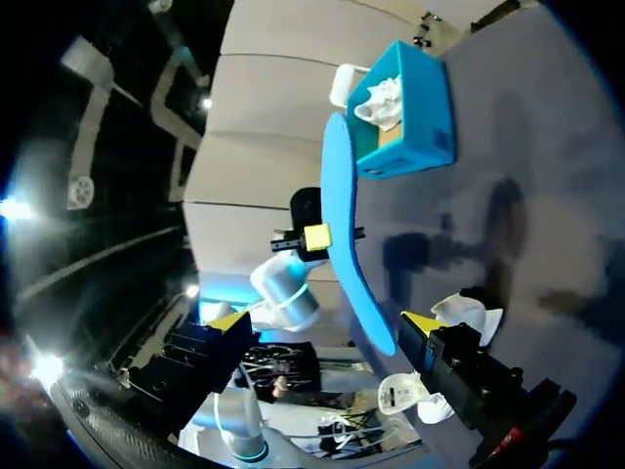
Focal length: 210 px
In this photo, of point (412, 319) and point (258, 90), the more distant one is point (258, 90).
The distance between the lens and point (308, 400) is 2.41 m.
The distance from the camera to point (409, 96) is 0.30 m.
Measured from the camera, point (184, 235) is 4.19 m away.
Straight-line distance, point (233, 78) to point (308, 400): 4.08 m.
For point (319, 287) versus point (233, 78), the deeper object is point (319, 287).
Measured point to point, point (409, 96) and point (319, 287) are 1.98 m apart.
